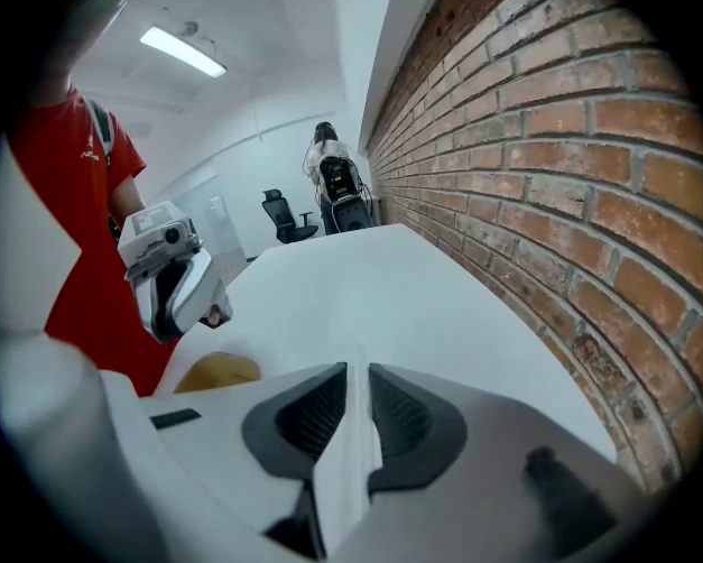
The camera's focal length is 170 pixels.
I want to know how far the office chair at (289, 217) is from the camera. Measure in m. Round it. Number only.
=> 2.6
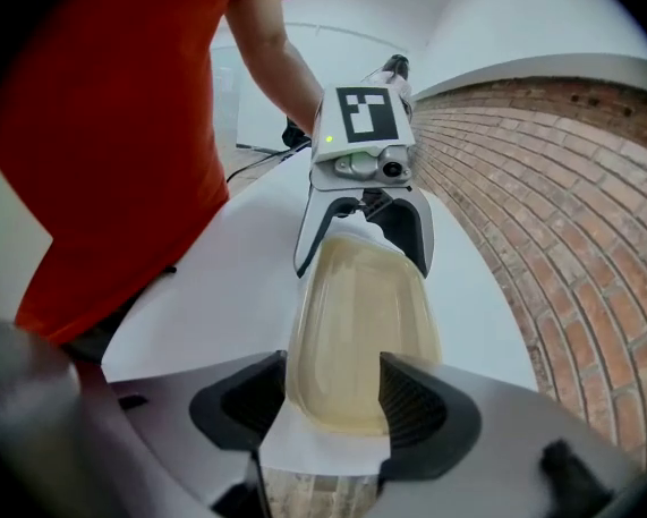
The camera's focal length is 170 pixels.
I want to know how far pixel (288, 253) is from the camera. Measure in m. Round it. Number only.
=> 0.2
